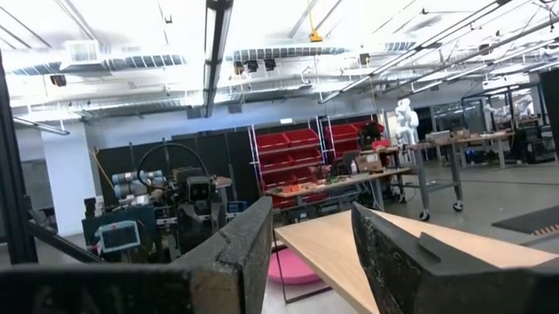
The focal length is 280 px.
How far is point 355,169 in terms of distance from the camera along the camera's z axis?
3692 millimetres

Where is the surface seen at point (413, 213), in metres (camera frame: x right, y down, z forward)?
(1.706, 0.707, 3.607)

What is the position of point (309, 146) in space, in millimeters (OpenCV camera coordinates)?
(478, -204, 4689)

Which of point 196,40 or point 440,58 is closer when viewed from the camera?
point 196,40

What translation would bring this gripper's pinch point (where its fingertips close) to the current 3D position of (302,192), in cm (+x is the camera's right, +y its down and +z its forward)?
(22.7, 35.2, 296.8)

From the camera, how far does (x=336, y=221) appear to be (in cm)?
51.9

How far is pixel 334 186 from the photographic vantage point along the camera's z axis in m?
3.159

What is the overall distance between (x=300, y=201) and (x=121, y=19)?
2.902m

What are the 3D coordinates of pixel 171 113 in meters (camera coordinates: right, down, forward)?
(-1.904, -0.777, 4.902)

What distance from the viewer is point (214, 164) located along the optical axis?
4500 mm

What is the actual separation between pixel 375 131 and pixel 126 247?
12.908 feet

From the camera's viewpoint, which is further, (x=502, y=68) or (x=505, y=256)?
(x=502, y=68)

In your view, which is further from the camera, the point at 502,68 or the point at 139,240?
the point at 502,68

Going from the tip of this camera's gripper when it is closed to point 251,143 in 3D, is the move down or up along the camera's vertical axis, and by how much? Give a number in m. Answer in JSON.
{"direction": "up", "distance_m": 0.261}

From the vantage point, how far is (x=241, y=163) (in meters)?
4.583

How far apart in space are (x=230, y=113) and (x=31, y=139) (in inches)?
127.21

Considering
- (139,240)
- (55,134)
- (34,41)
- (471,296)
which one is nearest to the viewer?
(471,296)

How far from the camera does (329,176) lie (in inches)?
140.32

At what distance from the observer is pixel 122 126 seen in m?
4.751

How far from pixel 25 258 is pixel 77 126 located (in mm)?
5049

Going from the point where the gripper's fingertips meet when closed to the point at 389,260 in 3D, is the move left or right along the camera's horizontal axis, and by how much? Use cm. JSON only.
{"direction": "right", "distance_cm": 1.8}

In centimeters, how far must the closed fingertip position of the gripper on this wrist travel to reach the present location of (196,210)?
47.9

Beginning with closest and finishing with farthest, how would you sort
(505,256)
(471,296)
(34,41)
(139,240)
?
(471,296), (505,256), (139,240), (34,41)

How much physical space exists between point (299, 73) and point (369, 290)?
4815mm

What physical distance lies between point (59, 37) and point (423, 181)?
4.699 metres

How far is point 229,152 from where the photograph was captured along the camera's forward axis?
15.027 feet

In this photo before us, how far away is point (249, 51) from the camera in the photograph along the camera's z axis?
383.1 cm
